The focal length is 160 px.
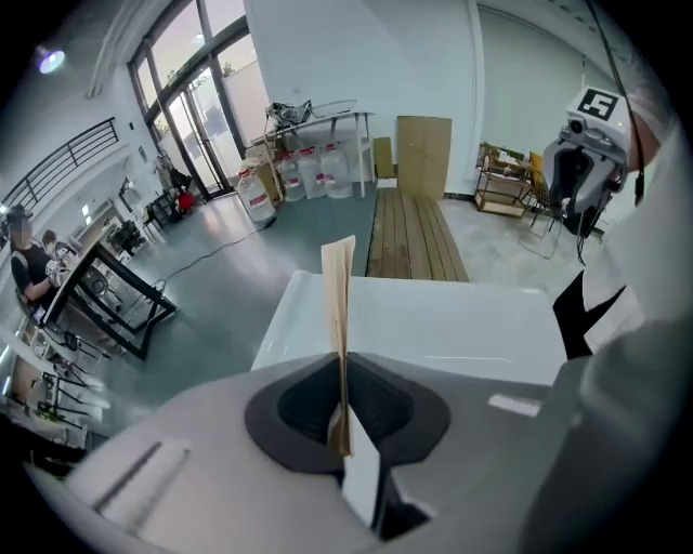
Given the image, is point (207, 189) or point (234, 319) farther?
point (207, 189)

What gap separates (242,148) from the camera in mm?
2150

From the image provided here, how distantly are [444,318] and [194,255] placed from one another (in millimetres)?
2171

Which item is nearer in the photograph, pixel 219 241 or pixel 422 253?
pixel 422 253

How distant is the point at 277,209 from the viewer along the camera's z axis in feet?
5.647

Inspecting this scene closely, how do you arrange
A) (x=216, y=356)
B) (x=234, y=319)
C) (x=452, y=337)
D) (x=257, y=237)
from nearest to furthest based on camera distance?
(x=452, y=337) → (x=216, y=356) → (x=234, y=319) → (x=257, y=237)

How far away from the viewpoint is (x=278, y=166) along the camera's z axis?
1.574 metres

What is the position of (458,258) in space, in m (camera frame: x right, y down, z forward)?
(0.883, -0.138, 1.113)

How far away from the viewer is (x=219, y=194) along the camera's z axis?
287.2 centimetres

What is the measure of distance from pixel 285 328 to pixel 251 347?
70.9cm

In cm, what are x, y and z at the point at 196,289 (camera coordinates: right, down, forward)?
(-118.8, 11.0, 104.6)

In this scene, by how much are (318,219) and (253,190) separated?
727 mm

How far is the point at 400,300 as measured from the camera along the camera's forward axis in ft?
0.676

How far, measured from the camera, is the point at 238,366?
65.0 centimetres

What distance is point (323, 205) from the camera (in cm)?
160.4

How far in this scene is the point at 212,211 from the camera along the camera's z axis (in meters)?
2.296

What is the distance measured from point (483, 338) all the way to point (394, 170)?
2.249 m

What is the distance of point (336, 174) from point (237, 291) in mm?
1367

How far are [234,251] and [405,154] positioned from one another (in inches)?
85.06

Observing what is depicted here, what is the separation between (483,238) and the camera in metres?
1.391

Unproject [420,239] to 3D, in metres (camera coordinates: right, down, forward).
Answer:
(0.624, -0.298, 1.253)

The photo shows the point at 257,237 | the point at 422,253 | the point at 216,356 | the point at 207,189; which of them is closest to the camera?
the point at 216,356
